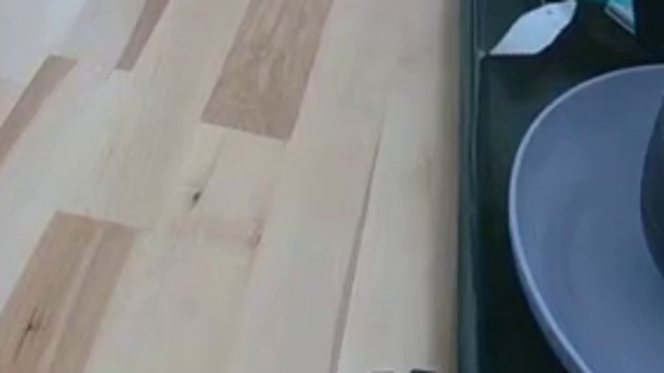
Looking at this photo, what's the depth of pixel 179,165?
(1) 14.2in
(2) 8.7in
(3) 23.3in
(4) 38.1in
1
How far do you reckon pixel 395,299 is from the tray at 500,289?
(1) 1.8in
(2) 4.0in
1
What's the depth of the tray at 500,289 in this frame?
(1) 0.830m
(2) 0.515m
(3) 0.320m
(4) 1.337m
3
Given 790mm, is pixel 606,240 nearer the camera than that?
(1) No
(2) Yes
2
